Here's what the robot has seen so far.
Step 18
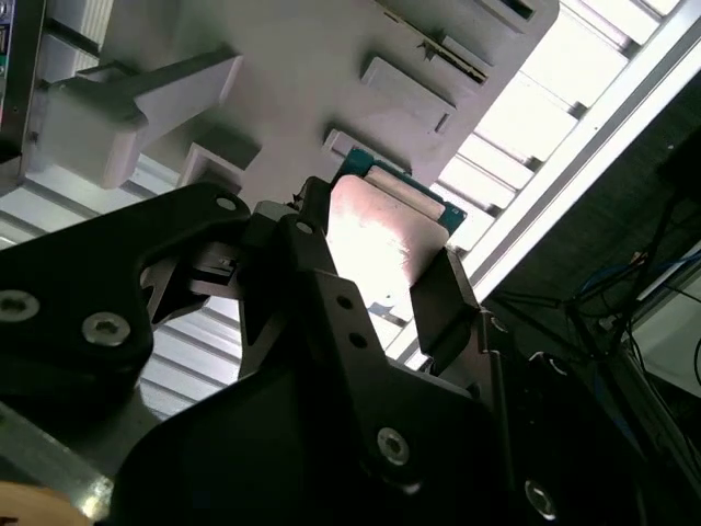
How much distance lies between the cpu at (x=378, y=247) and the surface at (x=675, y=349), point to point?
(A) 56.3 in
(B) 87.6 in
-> (A) 56.3 in
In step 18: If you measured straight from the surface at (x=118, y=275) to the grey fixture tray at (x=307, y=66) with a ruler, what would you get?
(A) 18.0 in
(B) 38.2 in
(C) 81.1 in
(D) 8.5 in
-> (D) 8.5 in
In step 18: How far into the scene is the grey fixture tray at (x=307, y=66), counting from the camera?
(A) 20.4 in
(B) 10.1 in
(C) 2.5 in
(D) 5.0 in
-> (B) 10.1 in
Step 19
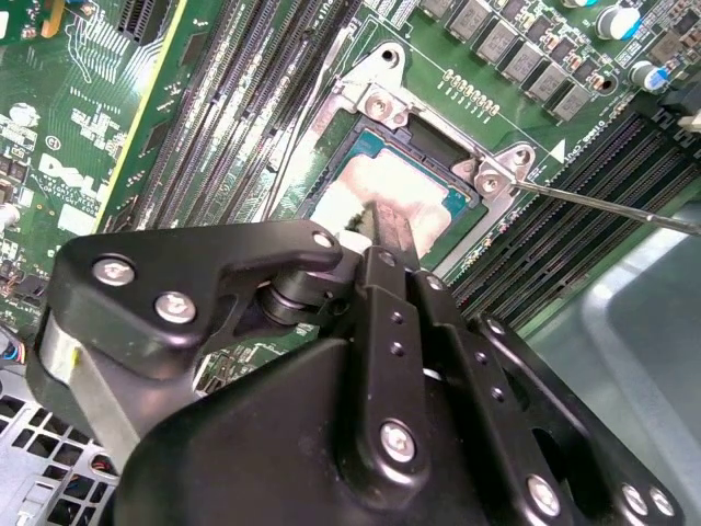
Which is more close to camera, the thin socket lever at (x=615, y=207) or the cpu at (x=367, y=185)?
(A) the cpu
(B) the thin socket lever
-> (B) the thin socket lever
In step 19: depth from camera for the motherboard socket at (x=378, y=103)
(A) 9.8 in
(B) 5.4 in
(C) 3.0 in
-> (B) 5.4 in
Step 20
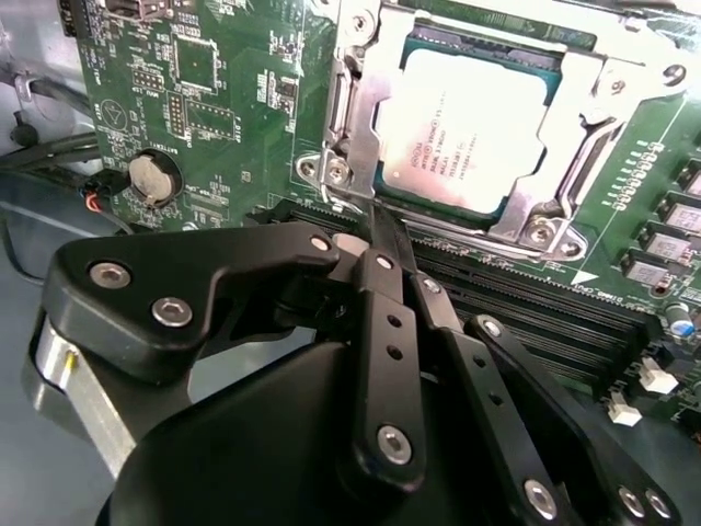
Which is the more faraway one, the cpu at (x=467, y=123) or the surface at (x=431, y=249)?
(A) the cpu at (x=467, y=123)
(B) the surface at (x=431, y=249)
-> (B) the surface at (x=431, y=249)
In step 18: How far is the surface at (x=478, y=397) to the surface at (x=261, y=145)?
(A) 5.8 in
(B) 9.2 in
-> (B) 9.2 in
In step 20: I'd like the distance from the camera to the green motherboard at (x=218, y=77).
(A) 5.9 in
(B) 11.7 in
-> (A) 5.9 in
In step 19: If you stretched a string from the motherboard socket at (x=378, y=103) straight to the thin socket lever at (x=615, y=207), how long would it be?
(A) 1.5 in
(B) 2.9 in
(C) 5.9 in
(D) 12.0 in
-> (B) 2.9 in
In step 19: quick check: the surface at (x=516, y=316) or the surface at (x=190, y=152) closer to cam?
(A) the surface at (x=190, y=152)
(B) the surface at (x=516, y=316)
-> (A) the surface at (x=190, y=152)
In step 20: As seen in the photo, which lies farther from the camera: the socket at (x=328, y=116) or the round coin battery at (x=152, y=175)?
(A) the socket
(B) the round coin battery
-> (B) the round coin battery
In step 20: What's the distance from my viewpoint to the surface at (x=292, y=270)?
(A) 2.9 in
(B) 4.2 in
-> (B) 4.2 in
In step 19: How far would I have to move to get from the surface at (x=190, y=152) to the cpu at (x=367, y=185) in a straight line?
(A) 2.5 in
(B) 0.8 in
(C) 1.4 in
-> (A) 2.5 in
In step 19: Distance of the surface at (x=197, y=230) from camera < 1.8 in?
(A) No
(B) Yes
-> (A) No
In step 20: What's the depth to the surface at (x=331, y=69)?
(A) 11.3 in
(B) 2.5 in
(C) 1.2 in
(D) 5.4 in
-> (D) 5.4 in
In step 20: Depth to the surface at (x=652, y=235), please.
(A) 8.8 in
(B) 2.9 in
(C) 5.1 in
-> (C) 5.1 in
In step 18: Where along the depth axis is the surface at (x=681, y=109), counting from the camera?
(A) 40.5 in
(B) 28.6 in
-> (A) 40.5 in
